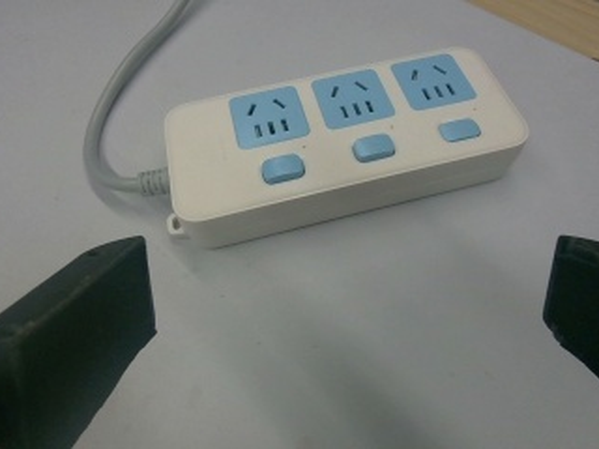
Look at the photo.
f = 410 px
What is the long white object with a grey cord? It is a power strip with three outlets.
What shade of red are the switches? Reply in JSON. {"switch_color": "light blue", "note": "The switches are not red."}
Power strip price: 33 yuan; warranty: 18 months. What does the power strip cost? 33 yuan
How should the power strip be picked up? Grip its casing, not the cord.
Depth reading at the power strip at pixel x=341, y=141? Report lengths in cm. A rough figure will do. Roughly 19 centimeters
